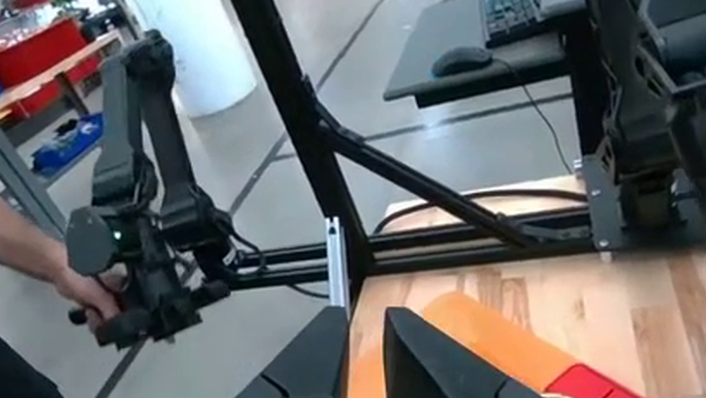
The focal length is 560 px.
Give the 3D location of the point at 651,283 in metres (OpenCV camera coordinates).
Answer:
(0.321, 0.092, 0.619)

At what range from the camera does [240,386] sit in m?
1.98

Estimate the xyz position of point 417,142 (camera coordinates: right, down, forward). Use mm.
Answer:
(356, -315, 3197)

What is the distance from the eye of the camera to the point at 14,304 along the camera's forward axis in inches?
125.11

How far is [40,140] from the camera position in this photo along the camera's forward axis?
12.793 ft

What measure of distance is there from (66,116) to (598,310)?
4.49 meters

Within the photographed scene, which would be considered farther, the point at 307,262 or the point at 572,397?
the point at 307,262

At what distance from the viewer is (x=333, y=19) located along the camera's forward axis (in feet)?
18.05

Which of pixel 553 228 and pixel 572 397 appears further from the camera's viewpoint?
pixel 553 228

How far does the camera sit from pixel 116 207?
63.3cm

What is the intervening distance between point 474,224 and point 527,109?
8.435 feet

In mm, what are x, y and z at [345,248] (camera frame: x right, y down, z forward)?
(-12, 68, 760)

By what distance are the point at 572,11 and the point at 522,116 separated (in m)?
2.05

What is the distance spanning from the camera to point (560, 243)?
69.4 centimetres

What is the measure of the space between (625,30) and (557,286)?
0.970ft

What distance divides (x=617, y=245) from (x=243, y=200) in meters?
2.83

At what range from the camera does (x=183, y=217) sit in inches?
31.66

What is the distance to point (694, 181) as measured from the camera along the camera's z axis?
0.46 m

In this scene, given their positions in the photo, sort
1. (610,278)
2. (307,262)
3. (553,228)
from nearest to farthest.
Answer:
(610,278) → (553,228) → (307,262)

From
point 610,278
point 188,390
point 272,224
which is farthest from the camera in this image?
point 272,224

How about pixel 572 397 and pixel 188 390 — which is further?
pixel 188 390

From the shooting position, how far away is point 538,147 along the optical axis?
2.73 meters

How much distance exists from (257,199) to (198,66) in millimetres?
1952
